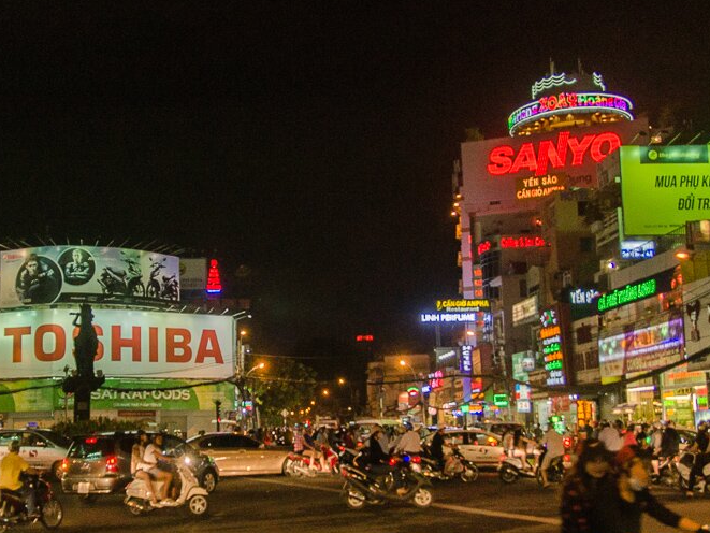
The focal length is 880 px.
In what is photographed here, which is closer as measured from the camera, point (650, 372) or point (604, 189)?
point (650, 372)

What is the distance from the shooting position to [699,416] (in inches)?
1253

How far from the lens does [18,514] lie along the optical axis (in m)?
14.8

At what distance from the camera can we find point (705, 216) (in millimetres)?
36884

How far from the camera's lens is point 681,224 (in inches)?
1449

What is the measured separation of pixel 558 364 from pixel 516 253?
2503 centimetres

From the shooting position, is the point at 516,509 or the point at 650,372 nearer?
the point at 516,509

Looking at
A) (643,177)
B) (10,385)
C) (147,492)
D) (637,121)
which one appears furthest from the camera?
(637,121)

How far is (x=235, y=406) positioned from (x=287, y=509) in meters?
42.3

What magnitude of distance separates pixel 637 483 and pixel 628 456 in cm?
29

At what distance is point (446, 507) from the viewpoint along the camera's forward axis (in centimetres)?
1773

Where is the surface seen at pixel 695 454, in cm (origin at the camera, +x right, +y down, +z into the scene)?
(749, 418, 2018)

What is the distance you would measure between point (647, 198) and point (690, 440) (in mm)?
14586

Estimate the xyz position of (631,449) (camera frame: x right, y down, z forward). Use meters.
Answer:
(2.09, 1.41, 6.89)

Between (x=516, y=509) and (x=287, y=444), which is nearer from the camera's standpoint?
(x=516, y=509)

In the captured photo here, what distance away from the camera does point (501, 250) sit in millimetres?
72193

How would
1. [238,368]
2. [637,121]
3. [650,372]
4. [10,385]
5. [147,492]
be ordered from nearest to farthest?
[147,492]
[650,372]
[10,385]
[238,368]
[637,121]

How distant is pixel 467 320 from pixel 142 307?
1347 inches

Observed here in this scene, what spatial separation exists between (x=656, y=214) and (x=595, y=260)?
13.2 m

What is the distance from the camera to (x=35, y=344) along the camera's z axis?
169 feet

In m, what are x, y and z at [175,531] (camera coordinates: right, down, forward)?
(-3.04, 4.50, 14.47)

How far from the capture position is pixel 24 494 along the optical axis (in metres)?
14.9

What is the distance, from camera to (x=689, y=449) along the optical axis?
68.4ft
